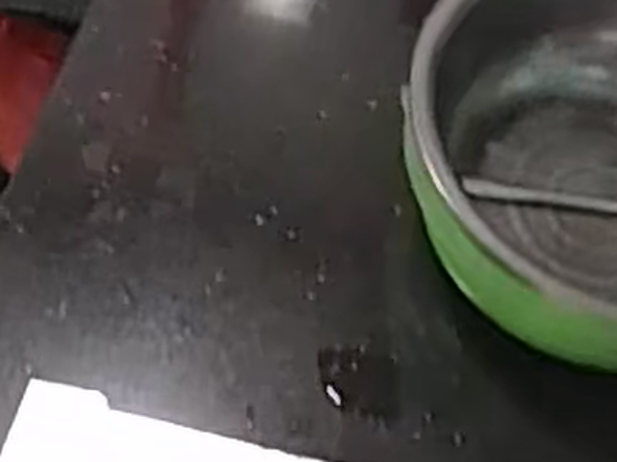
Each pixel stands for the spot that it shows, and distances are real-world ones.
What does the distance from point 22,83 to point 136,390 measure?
0.836m

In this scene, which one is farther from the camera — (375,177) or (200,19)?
(200,19)

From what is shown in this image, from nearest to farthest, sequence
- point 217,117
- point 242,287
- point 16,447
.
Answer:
point 16,447 < point 242,287 < point 217,117

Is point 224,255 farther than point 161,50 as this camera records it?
No

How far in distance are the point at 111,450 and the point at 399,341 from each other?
172 millimetres

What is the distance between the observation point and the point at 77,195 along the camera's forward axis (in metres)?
0.672

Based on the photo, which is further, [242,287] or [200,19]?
[200,19]

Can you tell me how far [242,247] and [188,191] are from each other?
5.2 cm

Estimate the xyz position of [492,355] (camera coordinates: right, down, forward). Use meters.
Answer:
(0.104, 0.071, 0.638)

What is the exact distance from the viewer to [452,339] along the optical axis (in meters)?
0.638

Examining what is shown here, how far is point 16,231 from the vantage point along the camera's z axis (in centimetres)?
66.2

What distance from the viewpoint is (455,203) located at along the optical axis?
0.579m

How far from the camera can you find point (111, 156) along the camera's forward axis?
0.695 meters

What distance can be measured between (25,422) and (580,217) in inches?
12.99

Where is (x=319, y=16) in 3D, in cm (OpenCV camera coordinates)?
(0.9, -18.5, 96.5)

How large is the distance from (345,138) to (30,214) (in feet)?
0.651

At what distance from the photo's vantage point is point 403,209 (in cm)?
67.6

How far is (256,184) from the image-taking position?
680mm

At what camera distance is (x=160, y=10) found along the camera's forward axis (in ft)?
2.546

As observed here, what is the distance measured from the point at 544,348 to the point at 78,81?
34.0 cm

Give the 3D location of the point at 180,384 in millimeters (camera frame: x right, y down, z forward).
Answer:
(-71, 85, 612)

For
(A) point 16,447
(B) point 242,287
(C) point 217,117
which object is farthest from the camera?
(C) point 217,117

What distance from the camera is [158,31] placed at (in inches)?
30.30
